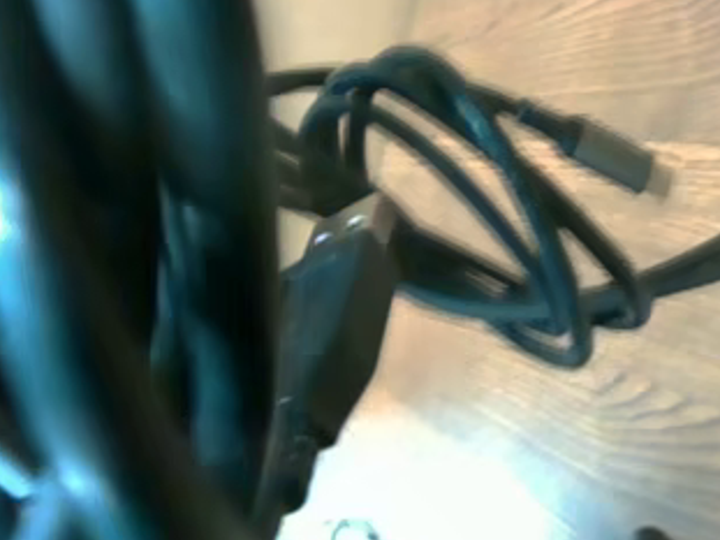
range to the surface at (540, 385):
0.583 m
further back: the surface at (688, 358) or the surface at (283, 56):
The surface at (283, 56)
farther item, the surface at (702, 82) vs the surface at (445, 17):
The surface at (445, 17)
